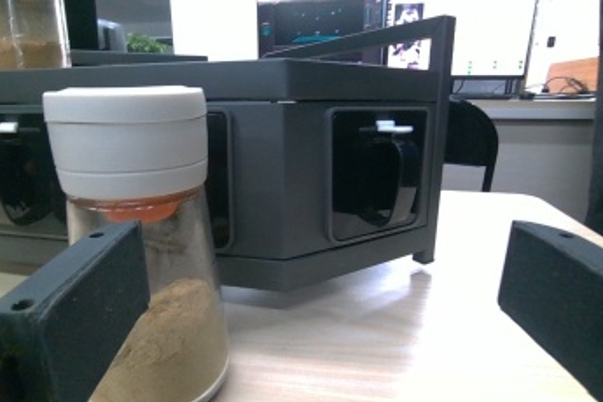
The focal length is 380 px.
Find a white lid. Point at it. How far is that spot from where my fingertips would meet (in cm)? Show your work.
Where the fingertips would meet: pixel (318, 232), depth ≈ 11.2 cm
White lid: pixel (130, 147), depth ≈ 12.8 cm
Ahead = object depth − fingertip depth = 12.8 − 11.2 = 1.6 cm
Right of the fingertips ≈ -6.2 cm
Down from the fingertips ≈ -2.8 cm
Total distance = √(ahead² + right² + down²) = √(1.6² + (-6.2)² + (-2.8)²) = 7.0 cm
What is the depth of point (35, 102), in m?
0.253
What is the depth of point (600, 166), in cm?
117.8
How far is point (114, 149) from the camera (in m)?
0.128
